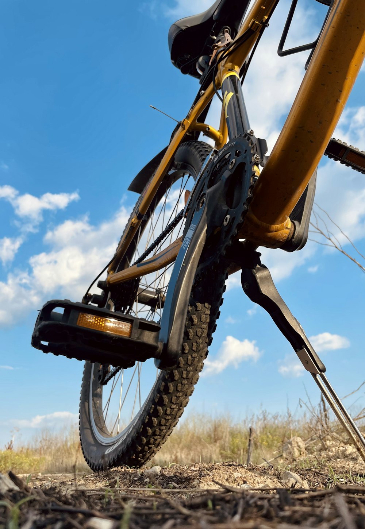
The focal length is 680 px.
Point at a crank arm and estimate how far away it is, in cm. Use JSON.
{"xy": [181, 291], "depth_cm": 60.2}
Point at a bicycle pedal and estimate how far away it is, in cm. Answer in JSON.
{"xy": [94, 334], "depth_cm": 57.3}
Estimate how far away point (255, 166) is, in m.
0.59
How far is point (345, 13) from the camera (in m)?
0.56
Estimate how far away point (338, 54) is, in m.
0.57
